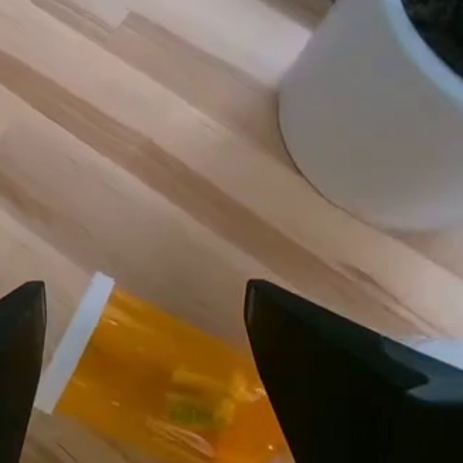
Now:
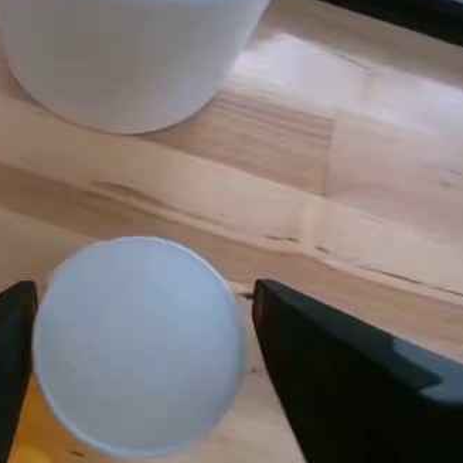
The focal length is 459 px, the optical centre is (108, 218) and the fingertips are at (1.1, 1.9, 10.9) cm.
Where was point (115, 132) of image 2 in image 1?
[367, 221]
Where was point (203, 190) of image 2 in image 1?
[436, 299]
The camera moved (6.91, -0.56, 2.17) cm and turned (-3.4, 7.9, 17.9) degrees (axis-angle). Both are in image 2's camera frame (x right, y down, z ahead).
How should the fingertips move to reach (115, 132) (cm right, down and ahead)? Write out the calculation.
Match in image 1: (367, 221)
Lens distortion: small
Without the rotation = (367, 221) rotated by (3.4, -7.9, -17.9) degrees = (277, 129)
Shift in x = 277 - 115 = 162 px
Pixels from centre = 277 - 108 = 169 px
Depth = (focal length · move right - pixels from centre · move ahead) / shift = (459 · 6.91 - 169 · 2.17) / 162 = (3171.69 - 366.73) / 162 = 2804.96 / 162 = 17.3 cm
Right of the camera = (x - centre x) · depth / focal length = (115 - 108) · 17.3 / 459 = 0.3 cm
Down from the camera = (y - centre y) · depth / focal length = (132 - 218) · 17.3 / 459 = -3.2 cm
Offset = (right, down, depth) - fingertips = (0.3, -3.2, 17.3) - (1.1, 1.9, 10.9) = (-0.8, -5.1, 6.4) cm
Between the fingers? no
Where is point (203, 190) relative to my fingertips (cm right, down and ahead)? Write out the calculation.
Match in image 1: (436, 299)
Lens distortion: small
Without the rotation = (436, 299) rotated by (3.4, -7.9, -17.9) degrees = (353, 180)
Shift in x = 353 - 203 = 150 px
Pixels from centre = 353 - 108 = 245 px
Depth = (focal length · move right - pixels from centre · move ahead) / shift = (459 · 6.91 - 245 · 2.17) / 150 = (3171.69 - 531.65) / 150 = 2640.04 / 150 = 17.6 cm
Right of the camera = (x - centre x) · depth / focal length = (203 - 108) · 17.6 / 459 = 3.6 cm
Down from the camera = (y - centre y) · depth / focal length = (190 - 218) · 17.6 / 459 = -1.1 cm
Offset = (right, down, depth) - fingertips = (3.6, -1.1, 17.6) - (1.1, 1.9, 10.9) = (2.5, -3.0, 6.7) cm
Between the fingers? no
